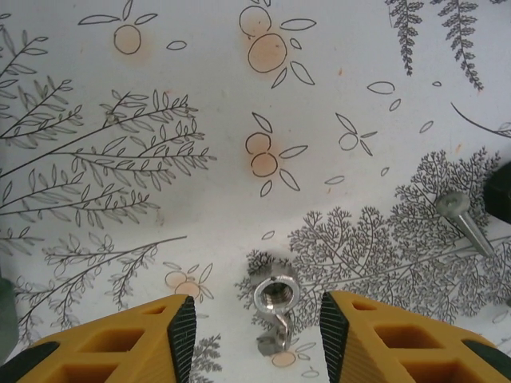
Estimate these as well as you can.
Which direction, right or left, gets the loose screw seen at [463, 217] over to the small silver nut seen at [275, 290]?
A. right
B. left
Answer: B. left
Regarding the picture, is the loose screw seen at [463, 217] down or up from the small silver nut seen at [275, 290]?
A. down
B. up
Answer: B. up
Moving forward 0.09 m, would the gripper's fingertips go farther than the loose screw seen at [463, 217]?
A. No
B. Yes
Answer: B. Yes
